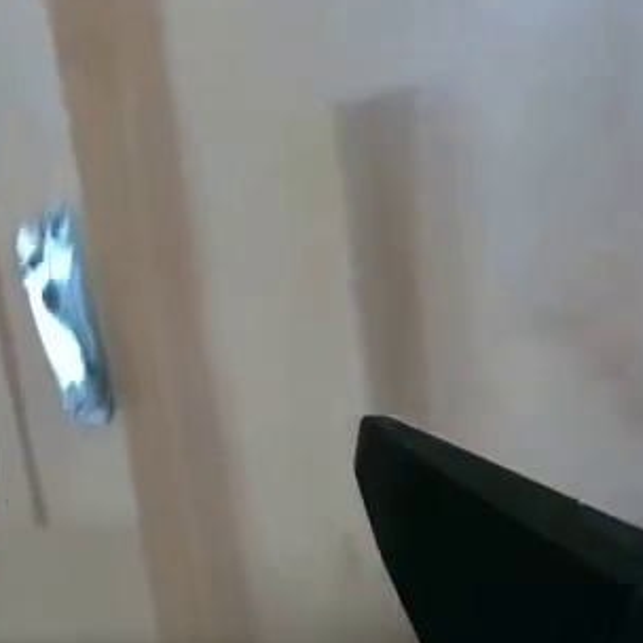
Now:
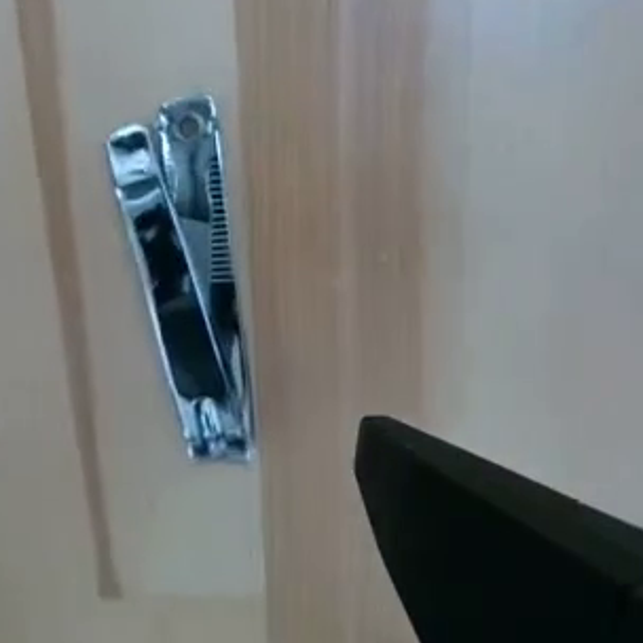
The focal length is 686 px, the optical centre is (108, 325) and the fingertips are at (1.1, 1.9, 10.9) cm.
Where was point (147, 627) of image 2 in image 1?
[67, 545]
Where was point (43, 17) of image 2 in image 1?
out of view
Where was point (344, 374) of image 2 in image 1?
[159, 356]
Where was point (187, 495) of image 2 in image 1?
[82, 452]
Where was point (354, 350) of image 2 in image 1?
[164, 343]
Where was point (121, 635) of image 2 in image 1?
[53, 553]
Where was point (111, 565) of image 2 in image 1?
[42, 505]
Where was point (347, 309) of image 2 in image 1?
[156, 319]
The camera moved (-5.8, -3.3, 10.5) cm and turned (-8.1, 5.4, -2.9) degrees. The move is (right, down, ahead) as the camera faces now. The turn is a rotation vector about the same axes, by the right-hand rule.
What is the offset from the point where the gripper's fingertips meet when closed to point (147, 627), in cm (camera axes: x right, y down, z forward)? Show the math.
Match in image 1: (67, 545)
Lens distortion: small
With the camera's turn undone = (67, 545) rotated by (8.1, -5.4, 2.9) degrees = (-4, 440)
Disparity in y = 440 − 627 = -187 px
Pixels from centre = 440 − 325 = 115 px
Depth = (focal length × move down − pixels from centre × move ahead) ÷ disparity = (686 × (-3.3) − 115 × 10.5) ÷ (-187) = (-2263.8 − 1207.5) ÷ (-187) = -3471.3 ÷ (-187) = 18.6 cm
Right of the camera = (x − centre x) × depth ÷ focal length = (147 − 108) × 18.6 ÷ 686 = 1.1 cm
Down from the camera = (y − centre y) × depth ÷ focal length = (627 − 325) × 18.6 ÷ 686 = 8.2 cm
Offset = (right, down, depth) − fingertips = (1.1, 8.2, 18.6) − (1.1, 1.9, 10.9) = (0.0, 6.3, 7.7) cm
Between the fingers? no
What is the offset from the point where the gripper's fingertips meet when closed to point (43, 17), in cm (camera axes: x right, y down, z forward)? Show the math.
Match in image 1: out of view, so can't triangulate
Estimated depth ≈ 14.1 cm
Right of the camera = (x − centre x) × depth ÷ focal length = (43 − 108) × 14.1 ÷ 686 = -1.3 cm
Down from the camera = (y − centre y) × depth ÷ focal length = (17 − 325) × 14.1 ÷ 686 = -6.3 cm
Offset = (right, down, depth) − fingertips = (-1.3, -6.3, 14.1) − (1.1, 1.9, 10.9) = (-2.4, -8.2, 3.2) cm
Between the fingers? no
